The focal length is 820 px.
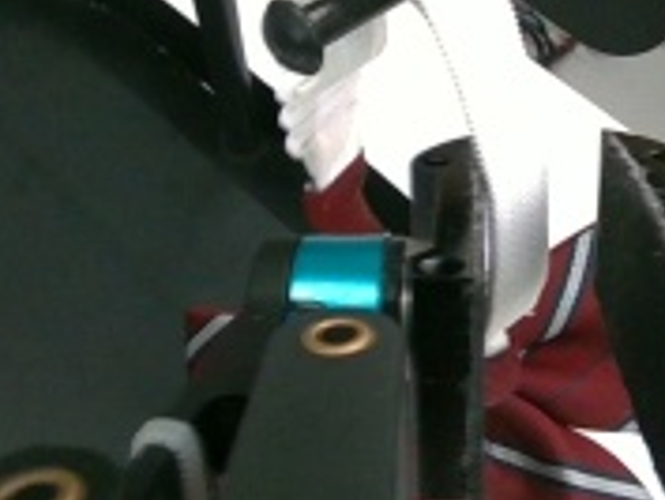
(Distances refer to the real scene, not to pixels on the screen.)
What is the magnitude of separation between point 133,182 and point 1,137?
5.0 cm

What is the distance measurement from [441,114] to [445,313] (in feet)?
0.830

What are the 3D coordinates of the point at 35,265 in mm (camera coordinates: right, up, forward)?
(-93, -4, 279)

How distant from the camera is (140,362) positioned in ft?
0.863

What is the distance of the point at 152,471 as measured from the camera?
59 millimetres

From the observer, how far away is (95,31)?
1.083ft

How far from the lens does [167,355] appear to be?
26.4cm

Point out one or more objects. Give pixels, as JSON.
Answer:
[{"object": "white strap", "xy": [471, 65]}, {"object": "peg", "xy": [309, 24]}, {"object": "tie", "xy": [546, 475]}]

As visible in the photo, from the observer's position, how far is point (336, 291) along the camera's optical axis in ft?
0.249

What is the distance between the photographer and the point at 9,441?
251 mm

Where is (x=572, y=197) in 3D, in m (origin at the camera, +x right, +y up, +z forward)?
(0.093, 0.020, 0.306)

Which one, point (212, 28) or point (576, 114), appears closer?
point (212, 28)

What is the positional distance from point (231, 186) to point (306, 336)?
23.5 centimetres

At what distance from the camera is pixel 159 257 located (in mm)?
282

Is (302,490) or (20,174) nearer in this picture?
(302,490)

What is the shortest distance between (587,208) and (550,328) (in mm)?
81

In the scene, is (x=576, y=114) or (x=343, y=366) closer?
(x=343, y=366)

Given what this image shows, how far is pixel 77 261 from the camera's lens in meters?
0.280
